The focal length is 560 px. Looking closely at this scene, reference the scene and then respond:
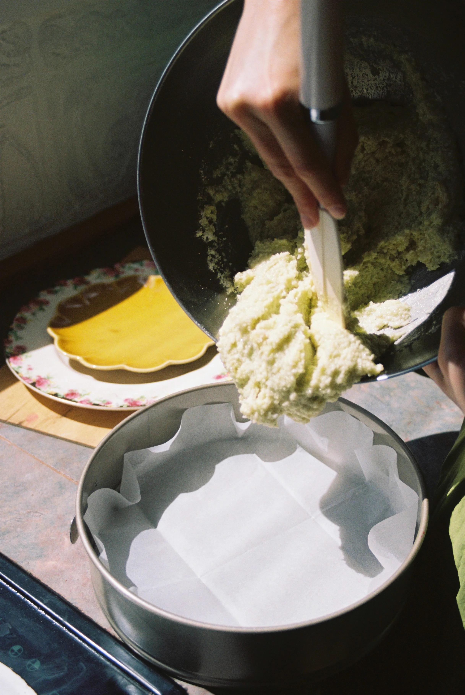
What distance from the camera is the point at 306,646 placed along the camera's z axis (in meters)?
0.40

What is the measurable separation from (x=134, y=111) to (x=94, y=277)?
1.45 ft

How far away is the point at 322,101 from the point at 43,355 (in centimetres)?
60

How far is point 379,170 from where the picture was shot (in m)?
0.52

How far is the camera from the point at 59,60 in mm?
1012

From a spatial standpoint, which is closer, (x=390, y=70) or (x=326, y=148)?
(x=326, y=148)

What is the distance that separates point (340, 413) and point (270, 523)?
137mm

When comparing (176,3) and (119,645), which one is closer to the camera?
(119,645)

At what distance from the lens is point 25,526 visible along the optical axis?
23.5 inches

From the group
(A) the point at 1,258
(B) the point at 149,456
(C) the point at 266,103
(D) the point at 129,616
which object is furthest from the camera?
(A) the point at 1,258

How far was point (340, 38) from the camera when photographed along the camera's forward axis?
352 mm

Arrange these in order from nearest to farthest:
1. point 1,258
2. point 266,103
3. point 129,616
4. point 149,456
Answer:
point 266,103 → point 129,616 → point 149,456 → point 1,258

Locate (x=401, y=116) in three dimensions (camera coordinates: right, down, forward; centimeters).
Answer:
(15, -20, 49)

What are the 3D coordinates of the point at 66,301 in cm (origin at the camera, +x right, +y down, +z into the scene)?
(-27, -8, 92)

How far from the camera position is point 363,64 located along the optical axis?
489 mm

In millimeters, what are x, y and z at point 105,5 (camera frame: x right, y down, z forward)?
(-241, -647, 1052)

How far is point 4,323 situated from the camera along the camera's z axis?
916 millimetres

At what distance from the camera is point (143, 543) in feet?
1.77

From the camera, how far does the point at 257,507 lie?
58cm

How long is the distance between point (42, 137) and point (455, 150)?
82cm

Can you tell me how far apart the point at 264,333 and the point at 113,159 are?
0.88m

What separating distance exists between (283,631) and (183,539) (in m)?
0.19
